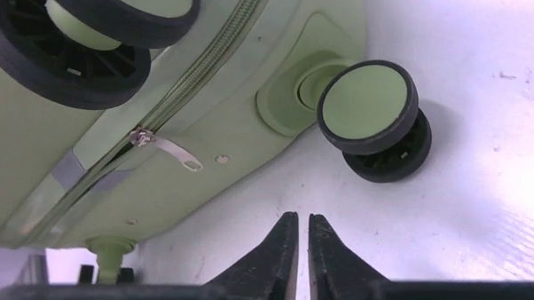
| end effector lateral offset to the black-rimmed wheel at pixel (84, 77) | Left: 8.5 cm. |
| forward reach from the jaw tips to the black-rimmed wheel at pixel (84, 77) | 4.3 cm. |
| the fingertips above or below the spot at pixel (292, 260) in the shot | Above. |
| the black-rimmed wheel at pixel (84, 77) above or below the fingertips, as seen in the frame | Above. |
